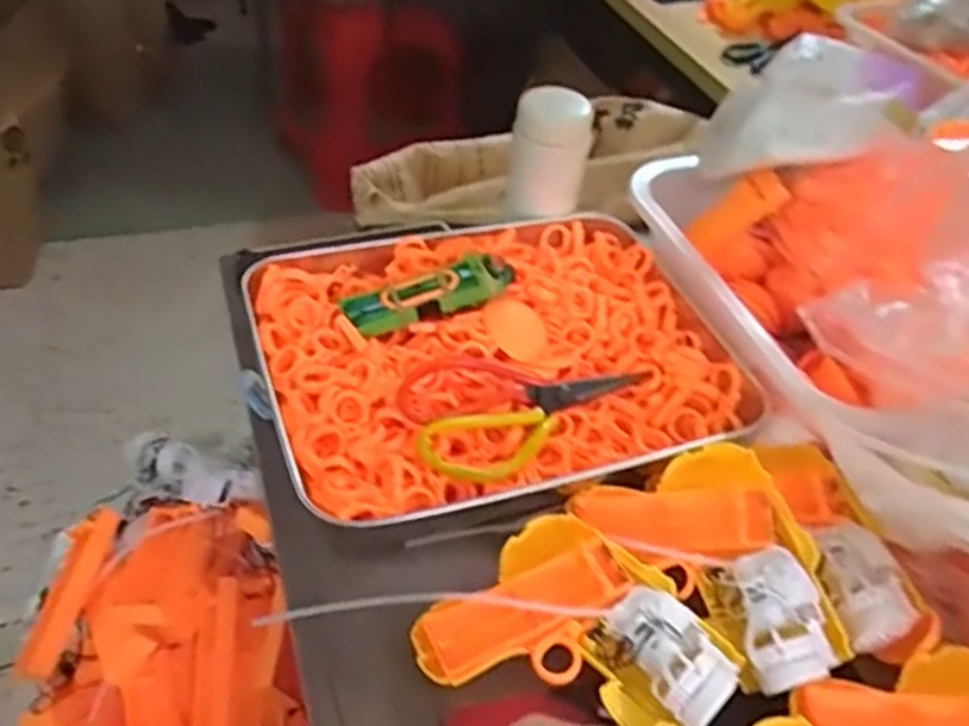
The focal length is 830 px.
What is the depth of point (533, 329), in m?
0.541
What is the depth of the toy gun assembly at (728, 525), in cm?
45.6
